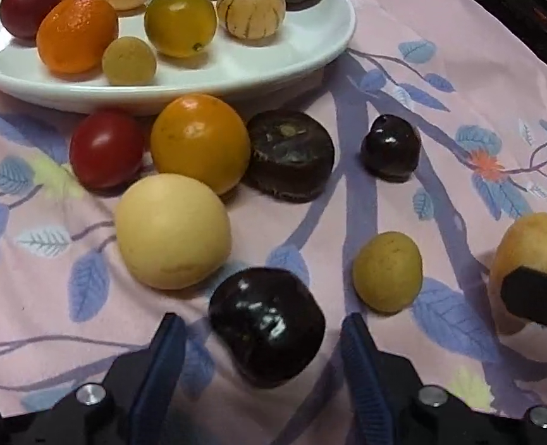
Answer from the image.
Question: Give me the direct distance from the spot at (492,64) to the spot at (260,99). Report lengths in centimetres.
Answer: I'd say 23 centimeters.

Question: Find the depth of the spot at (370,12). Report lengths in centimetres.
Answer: Approximately 29 centimeters.

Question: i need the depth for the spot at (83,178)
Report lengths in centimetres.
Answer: 14 centimeters or so.

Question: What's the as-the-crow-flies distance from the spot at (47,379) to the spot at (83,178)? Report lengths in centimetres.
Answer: 8 centimeters or so.

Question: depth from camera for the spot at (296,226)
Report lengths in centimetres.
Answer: The camera is 16 centimeters from the spot at (296,226).

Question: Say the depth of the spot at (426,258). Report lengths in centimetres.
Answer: 16 centimeters or so.

